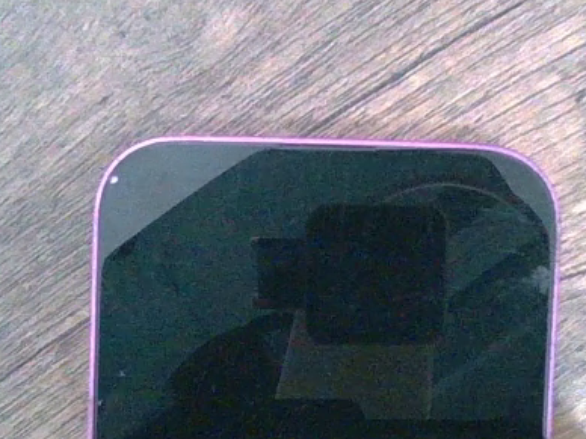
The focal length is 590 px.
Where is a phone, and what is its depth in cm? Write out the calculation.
Location: (325, 314)
Edges: (93, 394), (551, 403)
Span in the image = √((551 - 93)² + (403 - 394)²) = 458 px
True span ≈ 6.9 cm
Depth = focal length · true span / span in the image = 590 · 6.9 / 458 = 8.9 cm
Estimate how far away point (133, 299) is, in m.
0.089
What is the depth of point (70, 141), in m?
0.097
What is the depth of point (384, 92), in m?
0.095
